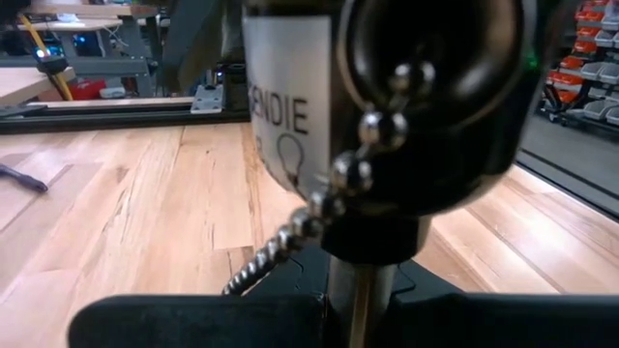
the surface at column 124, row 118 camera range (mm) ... 436
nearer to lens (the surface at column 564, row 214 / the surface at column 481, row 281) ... surface at column 481, row 281
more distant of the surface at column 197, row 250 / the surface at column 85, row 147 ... surface at column 85, row 147
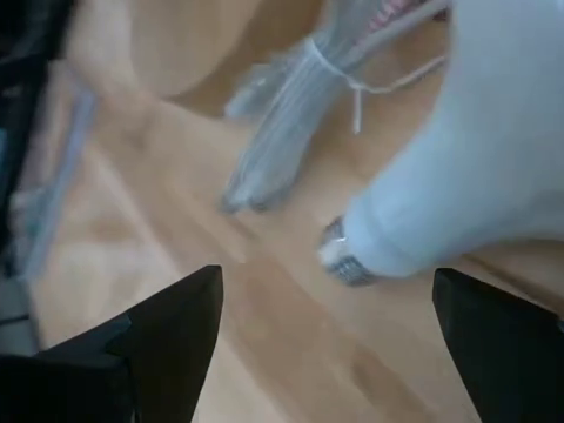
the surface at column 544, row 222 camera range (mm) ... 92
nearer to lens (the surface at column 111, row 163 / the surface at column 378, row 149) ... surface at column 378, row 149
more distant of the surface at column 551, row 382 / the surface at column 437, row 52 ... surface at column 437, row 52
